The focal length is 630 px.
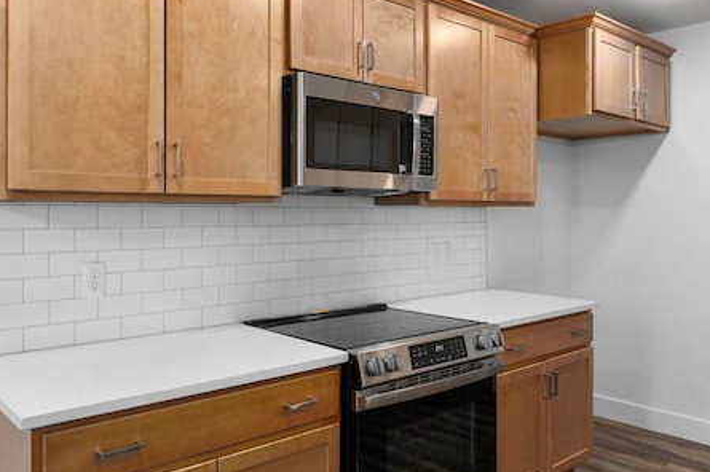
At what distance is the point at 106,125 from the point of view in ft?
5.95

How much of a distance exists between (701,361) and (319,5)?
3082 millimetres

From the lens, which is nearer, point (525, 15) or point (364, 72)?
point (364, 72)

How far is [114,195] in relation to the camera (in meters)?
1.89

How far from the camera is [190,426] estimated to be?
5.47 feet

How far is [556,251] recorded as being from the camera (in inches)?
168

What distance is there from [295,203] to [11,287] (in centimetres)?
117

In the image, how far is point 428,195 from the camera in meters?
2.82

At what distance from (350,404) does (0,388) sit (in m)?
1.02

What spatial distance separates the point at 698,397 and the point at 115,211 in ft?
11.4

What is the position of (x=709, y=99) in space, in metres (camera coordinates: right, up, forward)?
(2.05, 0.80, 3.72)

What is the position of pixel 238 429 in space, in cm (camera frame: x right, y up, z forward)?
(-33, -54, 177)

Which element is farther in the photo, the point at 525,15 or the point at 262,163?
the point at 525,15

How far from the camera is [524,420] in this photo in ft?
9.22

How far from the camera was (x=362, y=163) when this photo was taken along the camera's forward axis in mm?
2455

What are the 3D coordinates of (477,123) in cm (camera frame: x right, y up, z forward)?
(59, 54, 304)

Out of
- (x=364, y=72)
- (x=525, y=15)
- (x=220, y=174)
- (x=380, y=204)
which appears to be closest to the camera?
(x=220, y=174)

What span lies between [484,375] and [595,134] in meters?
2.22

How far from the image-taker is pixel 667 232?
393cm

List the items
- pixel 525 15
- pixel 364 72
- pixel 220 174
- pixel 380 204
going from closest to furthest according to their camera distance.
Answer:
pixel 220 174
pixel 364 72
pixel 380 204
pixel 525 15

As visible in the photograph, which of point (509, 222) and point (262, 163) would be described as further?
point (509, 222)

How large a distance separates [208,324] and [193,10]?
1160 millimetres

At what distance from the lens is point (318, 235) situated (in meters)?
2.81
